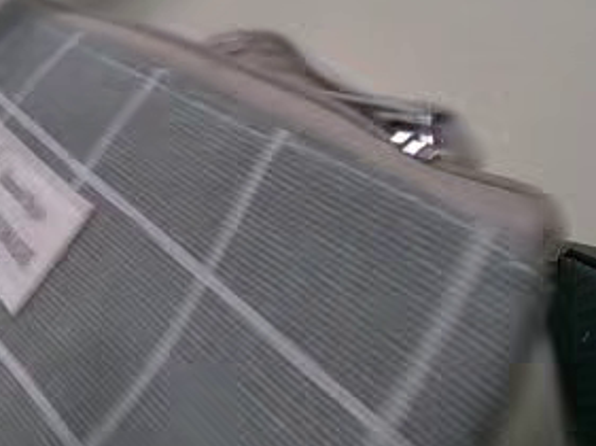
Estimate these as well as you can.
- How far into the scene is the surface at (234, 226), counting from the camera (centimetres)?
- 12.7 centimetres
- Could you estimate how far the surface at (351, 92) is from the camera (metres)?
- 0.144 metres
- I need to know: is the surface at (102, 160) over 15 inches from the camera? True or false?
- false
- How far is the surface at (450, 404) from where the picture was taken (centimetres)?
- 9.5 centimetres
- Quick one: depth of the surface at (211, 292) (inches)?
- 4.9 inches
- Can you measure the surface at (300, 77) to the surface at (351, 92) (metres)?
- 0.012 metres
